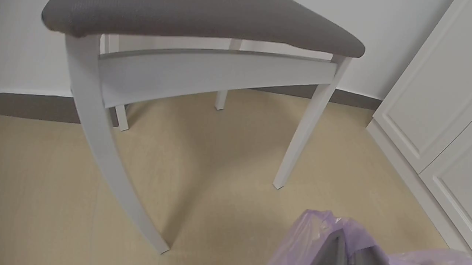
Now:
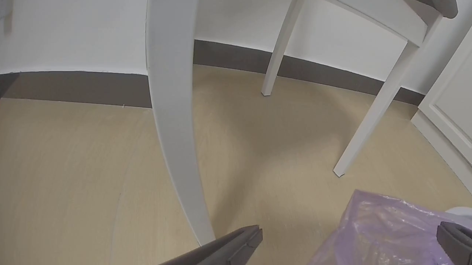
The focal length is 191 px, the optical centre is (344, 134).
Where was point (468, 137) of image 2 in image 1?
[416, 148]
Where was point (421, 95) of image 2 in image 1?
[378, 102]
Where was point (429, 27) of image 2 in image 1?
[339, 65]
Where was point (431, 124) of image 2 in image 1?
[383, 133]
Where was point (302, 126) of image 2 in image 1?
[249, 140]
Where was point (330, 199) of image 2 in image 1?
[266, 211]
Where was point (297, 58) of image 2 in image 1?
hidden
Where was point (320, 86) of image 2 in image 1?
[276, 96]
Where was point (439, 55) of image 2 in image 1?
[399, 63]
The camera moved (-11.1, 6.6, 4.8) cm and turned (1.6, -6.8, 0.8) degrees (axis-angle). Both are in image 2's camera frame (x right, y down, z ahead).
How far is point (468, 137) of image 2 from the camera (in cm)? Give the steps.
Same point in image 1: (416, 148)
Lens distortion: too large to triangulate
Depth by eye ≈ 72.6 cm
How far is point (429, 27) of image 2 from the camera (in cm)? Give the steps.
Same point in image 1: (339, 65)
Lens distortion: too large to triangulate
Depth by eye ≈ 27.5 cm
